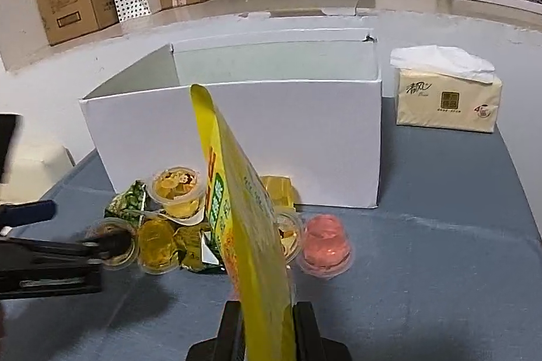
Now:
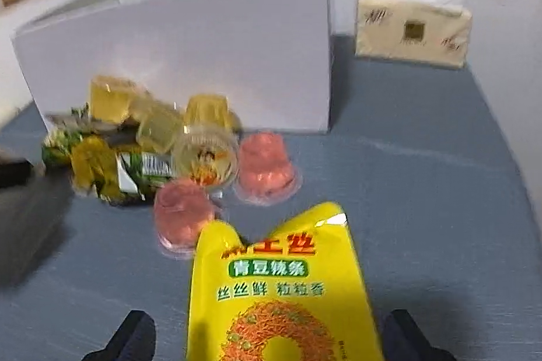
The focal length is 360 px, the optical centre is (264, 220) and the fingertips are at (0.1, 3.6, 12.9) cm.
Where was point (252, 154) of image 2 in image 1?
[316, 235]
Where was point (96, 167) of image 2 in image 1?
[179, 240]
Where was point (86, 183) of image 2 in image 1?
[163, 249]
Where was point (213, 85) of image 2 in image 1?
[276, 164]
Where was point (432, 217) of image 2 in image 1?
[464, 287]
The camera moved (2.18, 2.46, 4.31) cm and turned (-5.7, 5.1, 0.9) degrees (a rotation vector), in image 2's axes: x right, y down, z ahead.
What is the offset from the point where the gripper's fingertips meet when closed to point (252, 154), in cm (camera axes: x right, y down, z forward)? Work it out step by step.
In image 1: (316, 235)
Lens distortion: small
With the camera's turn undone = (316, 235) rotated by (5.7, -5.1, -0.9) degrees = (284, 199)
Disparity in y = 199 - 154 = 45 px
Pixels from centre = 199 - 220 = -21 px
Depth = (focal length · move down - pixels from centre · move ahead) / disparity = (360 · 2.46 - (-21) · 4.31) / 45 = (885.6 - (-90.51)) / 45 = 976.11 / 45 = 21.7 cm
Right of the camera = (x - centre x) · depth / focal length = (252 - 264) · 21.7 / 360 = -0.7 cm
Down from the camera = (y - centre y) · depth / focal length = (154 - 220) · 21.7 / 360 = -4.0 cm
Offset = (right, down, depth) - fingertips = (-0.7, -4.0, 21.7) - (0.1, 3.6, 12.9) = (-0.8, -7.6, 8.8) cm
Is that point where the fingertips would close? no
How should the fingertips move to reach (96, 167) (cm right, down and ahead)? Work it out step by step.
In image 1: (179, 240)
Lens distortion: too large to triangulate
Depth ≈ 22.2 cm
Right of the camera ≈ -11.4 cm
Down from the camera ≈ -3.6 cm
Offset = (right, down, depth) - fingertips = (-11.4, -3.6, 22.2) - (0.1, 3.6, 12.9) = (-11.5, -7.2, 9.3) cm
Is that point where the fingertips would close? no
